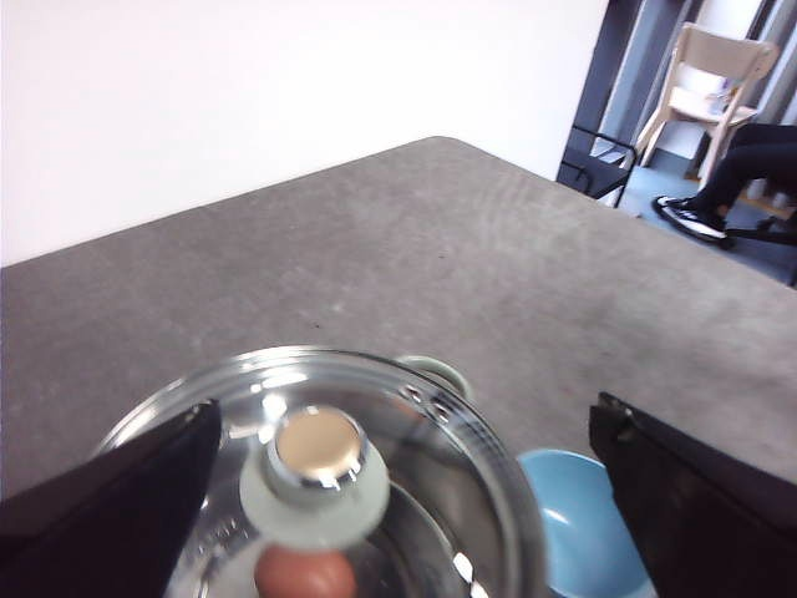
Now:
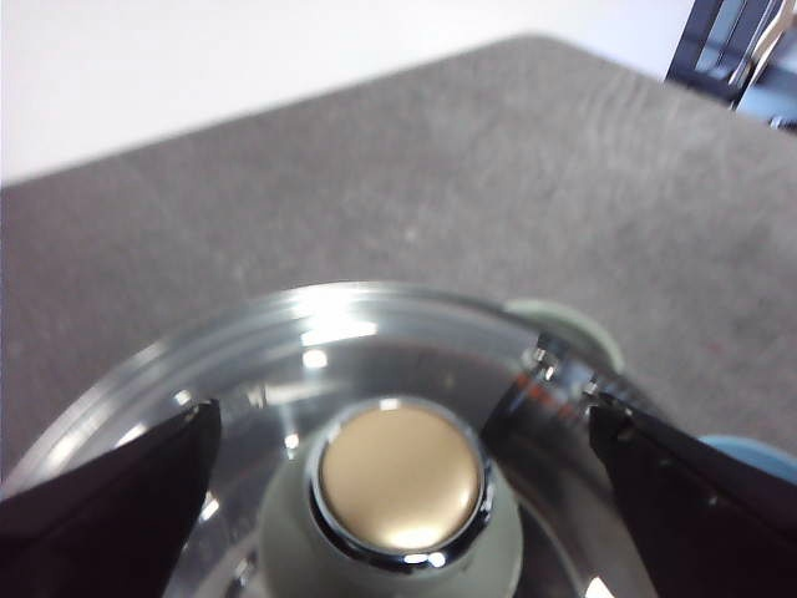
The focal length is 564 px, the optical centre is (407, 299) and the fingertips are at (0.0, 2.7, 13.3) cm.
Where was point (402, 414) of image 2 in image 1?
[321, 416]
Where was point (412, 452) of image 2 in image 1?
[324, 434]
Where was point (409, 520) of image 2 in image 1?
[321, 466]
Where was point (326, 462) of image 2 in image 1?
[279, 440]
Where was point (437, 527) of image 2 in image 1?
[336, 469]
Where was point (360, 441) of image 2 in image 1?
[297, 429]
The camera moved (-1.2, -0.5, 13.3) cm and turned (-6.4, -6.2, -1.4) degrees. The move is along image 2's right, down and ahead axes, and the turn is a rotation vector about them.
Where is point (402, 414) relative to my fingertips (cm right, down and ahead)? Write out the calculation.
In image 1: (321, 416)
Lens distortion: small
Without the rotation = (321, 416) rotated by (6.4, 6.2, 1.4) degrees = (382, 349)
Shift in y = 349 - 414 = -65 px
Pixels from centre = 349 - 299 = 50 px
Depth = (focal length * move down - pixels from centre * move ahead) / shift = (564 * (-0.5) - 50 * 13.3) / (-65) = (-282 - 665) / (-65) = -947 / (-65) = 14.6 cm
Right of the camera = (x - centre x) * depth / focal length = (402 - 407) * 14.6 / 564 = -0.1 cm
Down from the camera = (y - centre y) * depth / focal length = (414 - 299) * 14.6 / 564 = 3.0 cm
From the fingertips = (right, down, depth) - fingertips = (-0.1, 3.0, 14.6) - (0.0, 2.7, 13.3) = (-0.1, 0.3, 1.3) cm
Between the fingers? maybe
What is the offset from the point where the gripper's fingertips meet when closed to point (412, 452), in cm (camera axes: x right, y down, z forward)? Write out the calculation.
In image 1: (324, 434)
Lens distortion: small
Without the rotation = (324, 434) rotated by (6.4, 6.2, 1.4) degrees = (384, 367)
Shift in y = 367 - 452 = -85 px
Pixels from centre = 367 - 299 = 68 px
Depth = (focal length * move down - pixels from centre * move ahead) / shift = (564 * (-0.5) - 68 * 13.3) / (-85) = (-282 - 904.4) / (-85) = -1186.4 / (-85) = 14.0 cm
Right of the camera = (x - centre x) * depth / focal length = (412 - 407) * 14.0 / 564 = 0.1 cm
Down from the camera = (y - centre y) * depth / focal length = (452 - 299) * 14.0 / 564 = 3.8 cm
From the fingertips = (right, down, depth) - fingertips = (0.1, 3.8, 14.0) - (0.0, 2.7, 13.3) = (0.1, 1.1, 0.7) cm
Between the fingers? maybe
